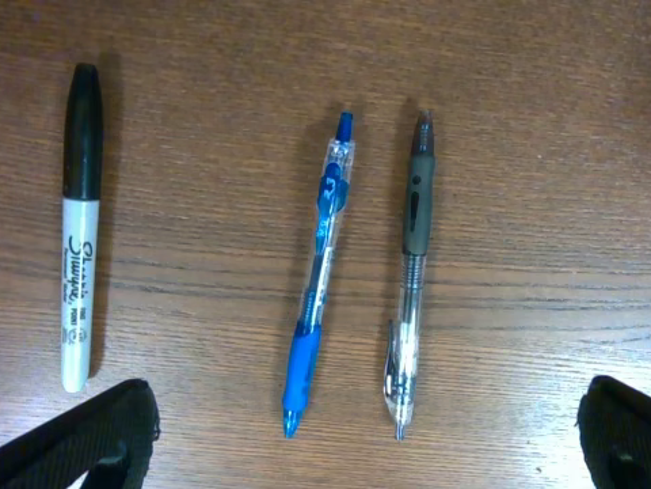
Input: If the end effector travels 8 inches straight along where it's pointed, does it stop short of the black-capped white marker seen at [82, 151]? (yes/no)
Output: No.
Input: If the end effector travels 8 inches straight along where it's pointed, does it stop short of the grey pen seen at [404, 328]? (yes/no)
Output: No.
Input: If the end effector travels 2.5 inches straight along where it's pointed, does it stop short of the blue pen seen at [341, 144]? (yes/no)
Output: Yes.
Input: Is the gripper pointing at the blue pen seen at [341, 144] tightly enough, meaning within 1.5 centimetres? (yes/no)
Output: No.
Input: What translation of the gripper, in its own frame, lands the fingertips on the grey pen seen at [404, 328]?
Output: Right: 1.4 centimetres / down: 4.3 centimetres / forward: 8.5 centimetres.
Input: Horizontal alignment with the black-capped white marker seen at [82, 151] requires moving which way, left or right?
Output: Left.
